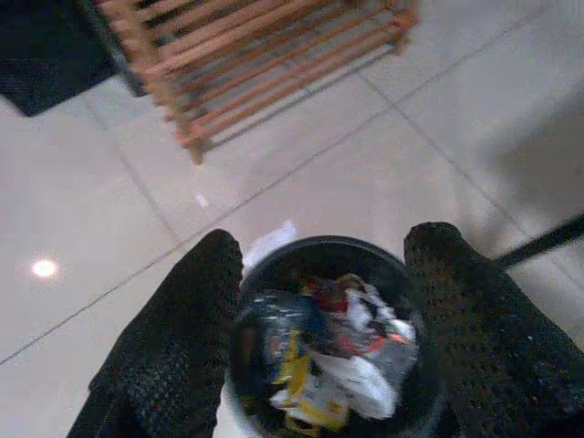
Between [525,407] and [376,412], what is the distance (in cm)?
44.4

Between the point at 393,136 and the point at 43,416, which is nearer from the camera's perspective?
the point at 43,416

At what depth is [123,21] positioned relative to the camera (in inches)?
18.22

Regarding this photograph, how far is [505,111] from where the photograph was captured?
2.647 ft

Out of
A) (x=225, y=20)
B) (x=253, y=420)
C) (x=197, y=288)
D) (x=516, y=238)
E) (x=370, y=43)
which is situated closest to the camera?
(x=197, y=288)

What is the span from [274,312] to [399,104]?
54.6cm

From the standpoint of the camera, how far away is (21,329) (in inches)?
25.22

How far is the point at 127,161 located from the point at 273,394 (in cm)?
54.6

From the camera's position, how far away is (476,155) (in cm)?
76.4

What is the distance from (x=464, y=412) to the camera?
7.1 centimetres

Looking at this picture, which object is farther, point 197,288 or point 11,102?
point 11,102

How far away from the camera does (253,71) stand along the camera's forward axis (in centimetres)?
79.4

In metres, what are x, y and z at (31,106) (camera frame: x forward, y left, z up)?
(0.812, 0.583, 0.247)

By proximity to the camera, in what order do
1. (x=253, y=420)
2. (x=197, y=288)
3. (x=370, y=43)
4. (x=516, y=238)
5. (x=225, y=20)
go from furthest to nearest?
(x=370, y=43) → (x=516, y=238) → (x=225, y=20) → (x=253, y=420) → (x=197, y=288)

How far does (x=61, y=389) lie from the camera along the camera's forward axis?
23.95 inches

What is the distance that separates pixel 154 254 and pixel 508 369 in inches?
27.48

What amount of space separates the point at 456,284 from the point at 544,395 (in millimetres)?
24

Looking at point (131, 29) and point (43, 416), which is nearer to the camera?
point (131, 29)

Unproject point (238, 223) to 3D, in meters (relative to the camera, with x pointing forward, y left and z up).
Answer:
(0.709, 0.109, -0.009)

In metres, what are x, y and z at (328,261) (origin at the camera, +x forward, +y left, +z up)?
(0.514, -0.046, -0.060)

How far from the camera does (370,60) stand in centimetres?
84.6

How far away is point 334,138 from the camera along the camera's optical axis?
77.4cm

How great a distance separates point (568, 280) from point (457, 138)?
33.8 centimetres
